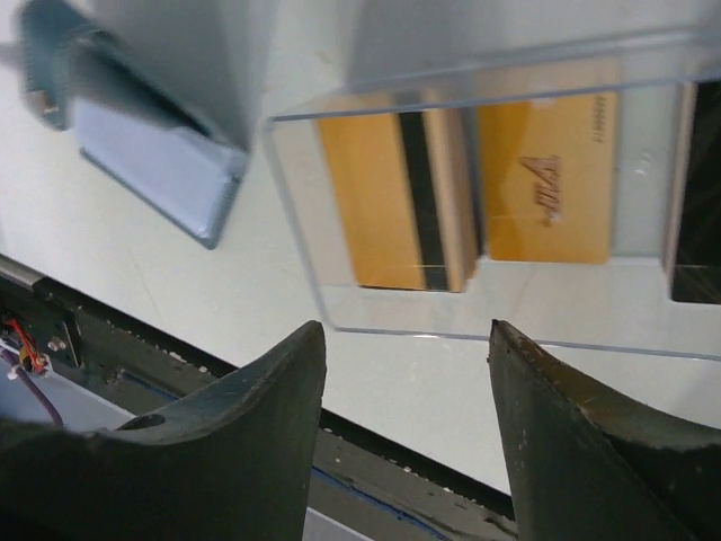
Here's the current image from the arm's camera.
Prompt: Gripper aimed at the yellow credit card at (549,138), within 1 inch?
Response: No.

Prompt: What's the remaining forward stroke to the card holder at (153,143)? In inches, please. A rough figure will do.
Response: Approx. 6 inches.

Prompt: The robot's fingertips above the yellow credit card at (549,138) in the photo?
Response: No.

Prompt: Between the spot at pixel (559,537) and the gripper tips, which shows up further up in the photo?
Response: The gripper tips.

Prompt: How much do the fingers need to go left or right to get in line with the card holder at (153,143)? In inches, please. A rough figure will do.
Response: Left 6 inches.

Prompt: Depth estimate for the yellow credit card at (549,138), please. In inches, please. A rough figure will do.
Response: Approx. 8 inches.

